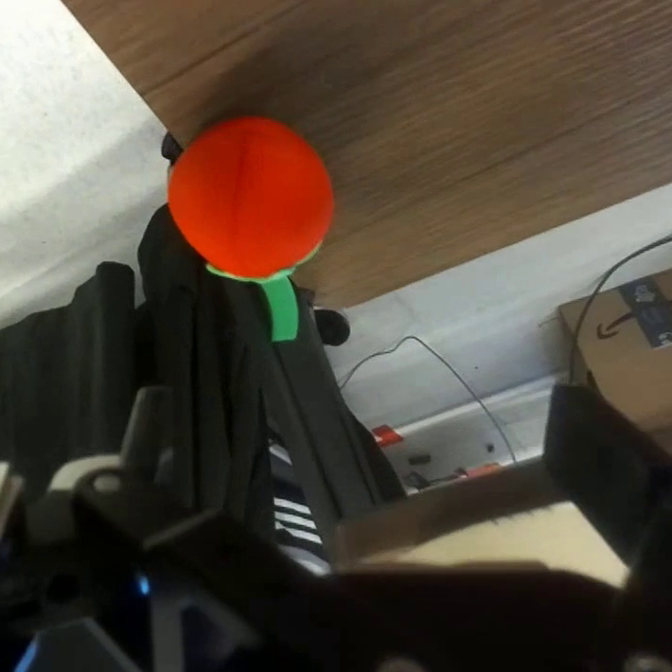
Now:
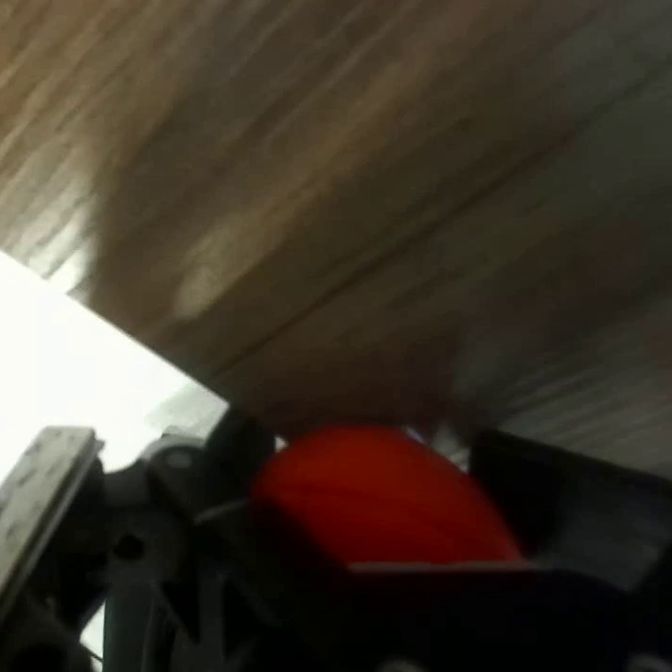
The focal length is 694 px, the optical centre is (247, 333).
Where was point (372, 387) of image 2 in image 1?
[249, 109]
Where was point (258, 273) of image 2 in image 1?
[204, 22]
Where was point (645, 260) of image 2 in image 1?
[390, 48]
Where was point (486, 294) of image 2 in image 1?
[316, 56]
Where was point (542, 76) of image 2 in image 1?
out of view
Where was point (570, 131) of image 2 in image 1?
out of view
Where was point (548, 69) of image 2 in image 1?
out of view
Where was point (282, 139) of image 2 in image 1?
out of view
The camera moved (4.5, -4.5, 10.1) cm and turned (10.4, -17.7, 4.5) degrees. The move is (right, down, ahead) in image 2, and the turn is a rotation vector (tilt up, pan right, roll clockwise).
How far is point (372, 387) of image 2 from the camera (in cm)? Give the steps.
In image 1: (249, 109)
Lens distortion: small
Without the rotation = (249, 109) rotated by (-10.4, 17.7, -4.5) degrees = (453, 228)
Shift in y = 228 − 387 = -159 px
Pixels from centre = 228 − 333 = -105 px
Depth = (focal length × move down − pixels from centre × move ahead) / shift = (694 × (-4.5) − (-105) × 10.1) / (-159) = (-3123 − (-1060.5)) / (-159) = -2062.5 / (-159) = 13.0 cm
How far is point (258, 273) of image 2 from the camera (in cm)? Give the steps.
In image 1: (204, 22)
Lens distortion: small
Without the rotation = (204, 22) rotated by (-10.4, 17.7, -4.5) degrees = (399, 154)
Shift in x = 399 − 258 = 141 px
Pixels from centre = 399 − 247 = 152 px
Depth = (focal length × move right − pixels from centre × move ahead) / shift = (694 × 4.5 − 152 × 10.1) / 141 = (3123 − 1535.2) / 141 = 1587.8 / 141 = 11.3 cm
